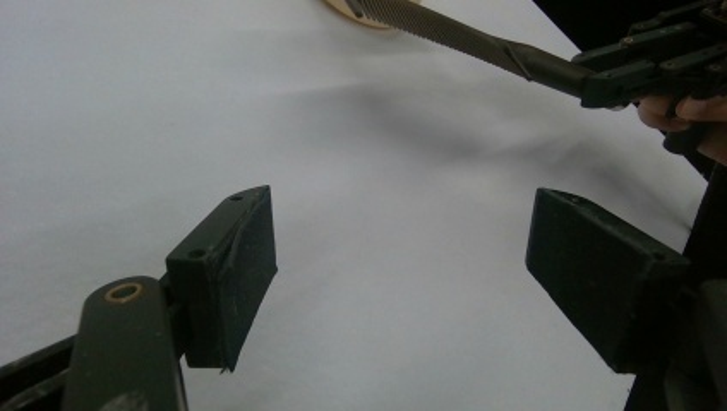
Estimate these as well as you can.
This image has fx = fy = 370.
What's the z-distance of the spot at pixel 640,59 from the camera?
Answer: 26cm or so.
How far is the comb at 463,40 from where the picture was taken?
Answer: 22cm, roughly.
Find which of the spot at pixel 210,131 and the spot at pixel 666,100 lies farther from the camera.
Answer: The spot at pixel 666,100 is the farther one.
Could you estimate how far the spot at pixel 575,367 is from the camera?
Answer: I'd estimate 21cm.
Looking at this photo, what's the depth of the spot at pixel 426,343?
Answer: Its depth is about 17cm.
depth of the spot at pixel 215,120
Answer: Its depth is about 18cm.
